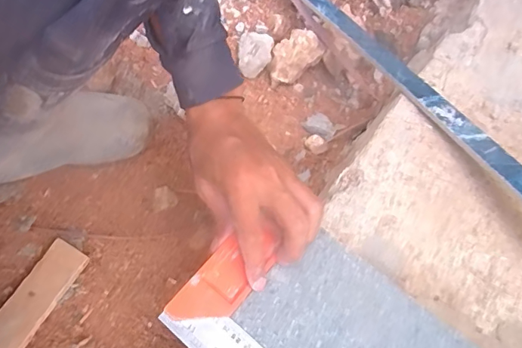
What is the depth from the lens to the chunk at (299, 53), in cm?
62.8
